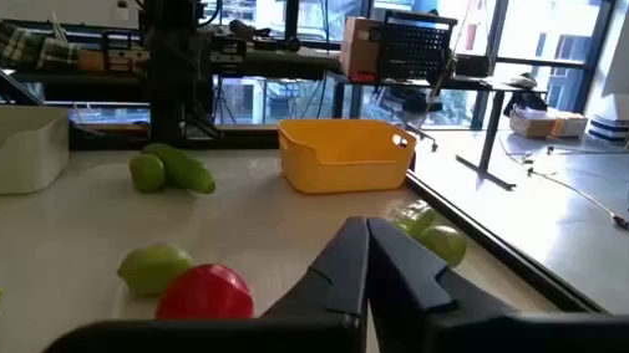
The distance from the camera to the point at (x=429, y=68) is 8.1 ft.
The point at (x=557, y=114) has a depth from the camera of 15.4 ft.
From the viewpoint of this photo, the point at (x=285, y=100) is 11.8 ft away.
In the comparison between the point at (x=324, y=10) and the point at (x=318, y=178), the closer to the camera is the point at (x=318, y=178).
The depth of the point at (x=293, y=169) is 1.9 ft.
